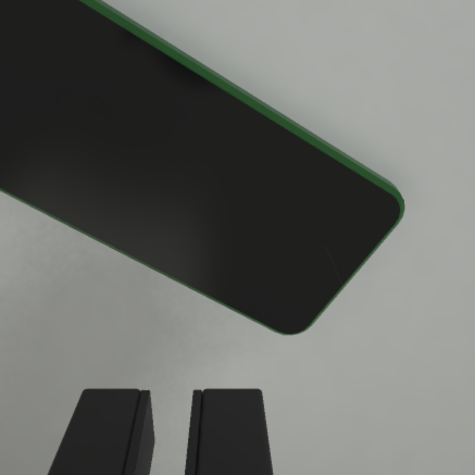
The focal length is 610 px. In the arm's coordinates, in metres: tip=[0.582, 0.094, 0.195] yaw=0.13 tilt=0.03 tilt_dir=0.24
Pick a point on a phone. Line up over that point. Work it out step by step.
Phone: pixel (159, 154)
Spot straight below the gripper: (199, 135)
Offset right in the picture ≈ -0.013 m
Offset up in the picture ≈ -0.006 m
Picture right, in the arm's axes = (cos(yaw), sin(yaw)) = (cos(0.13), sin(0.13)) = (0.992, 0.130)
Picture up, in the arm's axes = (-sin(yaw), cos(yaw)) = (-0.130, 0.992)
Move = offset right × picture right + offset up × picture up = -0.013 × (0.992, 0.130) + (-0.006) × (-0.130, 0.992) = (-0.012, -0.008) m
New position = tip + move = (0.582, 0.094) + (-0.012, -0.008) = (0.570, 0.086) m
Distance to move = √((-0.012)² + (-0.008)²) = 0.014 m
Lined up before moving (within 0.02 m)? 0.014 < 0.02, so yes
